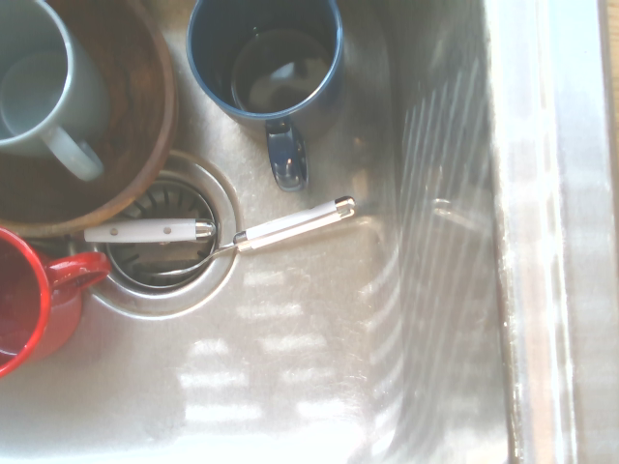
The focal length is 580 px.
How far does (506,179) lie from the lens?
214mm

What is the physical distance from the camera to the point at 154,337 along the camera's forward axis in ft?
1.355

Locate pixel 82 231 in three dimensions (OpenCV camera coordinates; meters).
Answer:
(-0.163, 0.004, 0.423)

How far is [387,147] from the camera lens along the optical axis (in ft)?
1.367

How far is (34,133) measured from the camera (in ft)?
1.108

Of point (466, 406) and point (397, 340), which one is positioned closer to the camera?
point (466, 406)

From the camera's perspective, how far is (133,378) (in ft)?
1.351

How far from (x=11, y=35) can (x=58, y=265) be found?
15.8 cm

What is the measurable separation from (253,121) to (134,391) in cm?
21.1

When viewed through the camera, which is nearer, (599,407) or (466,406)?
(599,407)

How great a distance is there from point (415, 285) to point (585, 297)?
0.164 metres

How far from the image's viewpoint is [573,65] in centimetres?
21.4

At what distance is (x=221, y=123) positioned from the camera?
0.422 m

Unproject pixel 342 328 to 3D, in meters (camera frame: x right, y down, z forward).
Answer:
(0.022, 0.071, 0.410)

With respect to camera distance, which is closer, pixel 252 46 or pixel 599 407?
pixel 599 407

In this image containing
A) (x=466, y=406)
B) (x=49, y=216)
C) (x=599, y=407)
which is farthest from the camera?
(x=49, y=216)

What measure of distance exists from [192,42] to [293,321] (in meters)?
0.195

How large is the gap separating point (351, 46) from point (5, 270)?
288 millimetres

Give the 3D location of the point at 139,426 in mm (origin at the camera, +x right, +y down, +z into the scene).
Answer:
(-118, 139, 410)

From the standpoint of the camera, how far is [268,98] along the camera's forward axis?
412mm

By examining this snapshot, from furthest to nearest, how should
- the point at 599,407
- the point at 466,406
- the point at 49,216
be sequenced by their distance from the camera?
the point at 49,216, the point at 466,406, the point at 599,407

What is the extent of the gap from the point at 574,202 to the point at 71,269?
29.2cm

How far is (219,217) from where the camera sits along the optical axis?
42.0 centimetres
